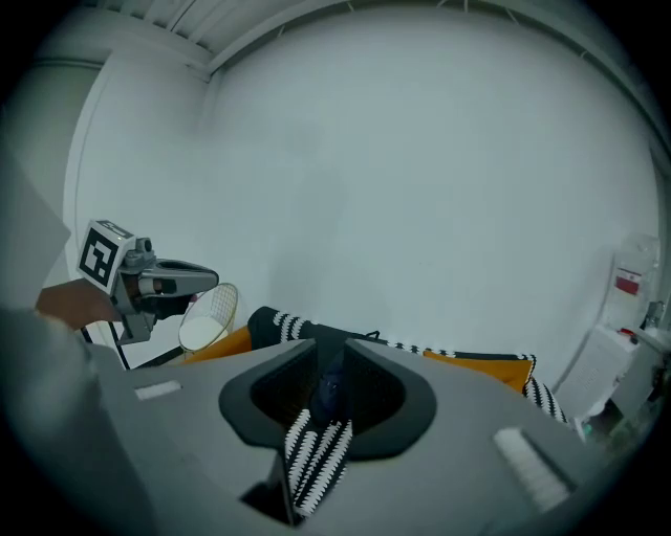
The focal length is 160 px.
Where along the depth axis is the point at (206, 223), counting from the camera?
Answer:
95.4 cm.
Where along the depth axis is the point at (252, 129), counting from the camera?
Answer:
71.4 cm.
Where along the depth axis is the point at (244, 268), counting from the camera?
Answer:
86.8 cm.
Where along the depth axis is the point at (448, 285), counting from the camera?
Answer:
55.6 cm.
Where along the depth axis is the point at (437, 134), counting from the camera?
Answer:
45.0 cm.
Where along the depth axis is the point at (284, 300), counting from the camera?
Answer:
81.6 cm.
